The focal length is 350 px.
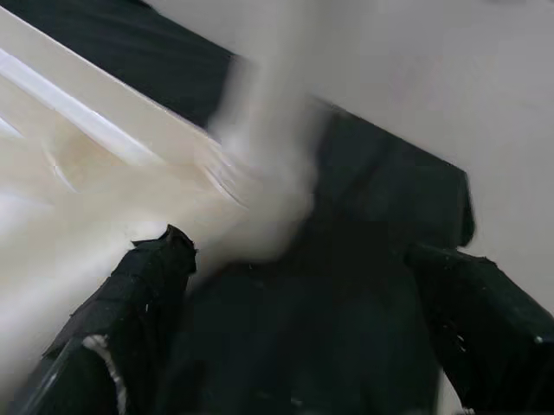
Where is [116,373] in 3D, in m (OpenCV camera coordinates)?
(-0.028, 0.028, 0.061)

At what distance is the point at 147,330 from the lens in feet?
0.23

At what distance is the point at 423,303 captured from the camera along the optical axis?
0.09 m

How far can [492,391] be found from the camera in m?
0.07

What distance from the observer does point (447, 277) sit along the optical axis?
83 millimetres

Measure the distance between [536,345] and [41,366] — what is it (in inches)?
3.17

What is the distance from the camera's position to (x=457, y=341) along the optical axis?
7.8cm

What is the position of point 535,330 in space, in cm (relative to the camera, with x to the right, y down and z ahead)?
(4.4, 2.1, 6.1)

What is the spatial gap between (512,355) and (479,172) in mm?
444

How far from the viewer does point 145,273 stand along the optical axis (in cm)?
7.3

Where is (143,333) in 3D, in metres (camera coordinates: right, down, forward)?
(-0.026, 0.024, 0.068)

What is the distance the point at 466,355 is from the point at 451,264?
2.0 cm

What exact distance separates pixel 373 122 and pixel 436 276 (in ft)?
1.33

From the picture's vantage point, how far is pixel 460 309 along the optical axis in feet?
0.25

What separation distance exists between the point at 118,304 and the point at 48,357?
0.49 inches

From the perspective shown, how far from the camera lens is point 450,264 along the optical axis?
8.3 cm

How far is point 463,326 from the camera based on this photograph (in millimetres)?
76
